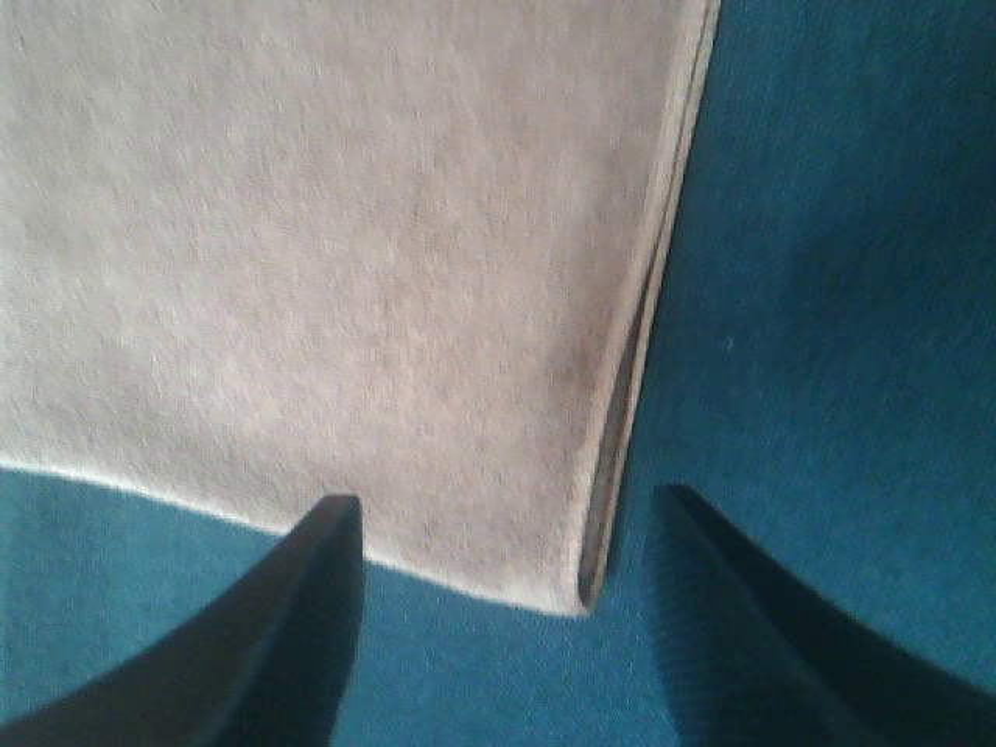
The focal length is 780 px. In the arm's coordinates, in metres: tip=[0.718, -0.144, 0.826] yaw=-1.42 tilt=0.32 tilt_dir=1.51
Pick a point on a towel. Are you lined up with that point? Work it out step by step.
Towel: at (330, 245)
Going straight down, the gripper lands at: (583, 394)
Gap right in the image ≈ -0.065 m
Gap up in the image ≈ 0.031 m
Image right, in the arm's axes = (cos(yaw), sin(yaw)) = (cos(-1.42), sin(-1.42)) = (0.150, -0.989)
Image up, in the arm's axes = (-sin(yaw), cos(yaw)) = (0.989, 0.150)
Move = gap right * image right + gap up * image up = -0.065 * (0.150, -0.989) + 0.031 * (0.989, 0.150) = (0.021, 0.069) m
Goal = tip + move = (0.718, -0.144) + (0.021, 0.069) = (0.739, -0.075) m
Length of the move = sqrt(0.021^2 + 0.069^2) = 0.072 m
Lined up (within 0.02 m)? 0.072 >= 0.02, so no
